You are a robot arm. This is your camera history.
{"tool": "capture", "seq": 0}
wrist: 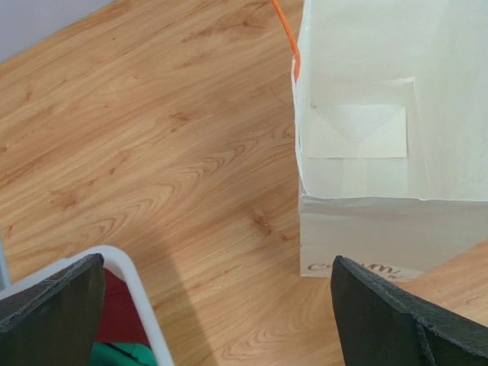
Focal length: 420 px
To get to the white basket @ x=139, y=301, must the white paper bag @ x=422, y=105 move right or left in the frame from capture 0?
left
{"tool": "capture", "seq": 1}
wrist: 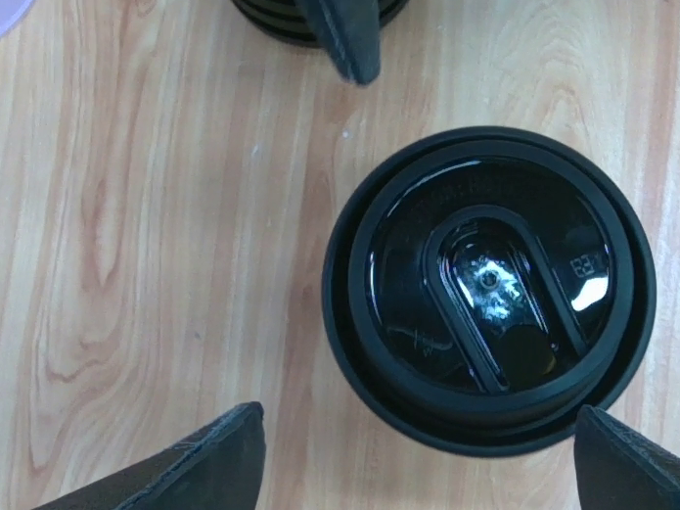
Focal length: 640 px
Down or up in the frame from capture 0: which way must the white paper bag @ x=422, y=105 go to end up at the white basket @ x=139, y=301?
down
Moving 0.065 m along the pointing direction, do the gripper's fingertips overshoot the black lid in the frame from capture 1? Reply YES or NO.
YES
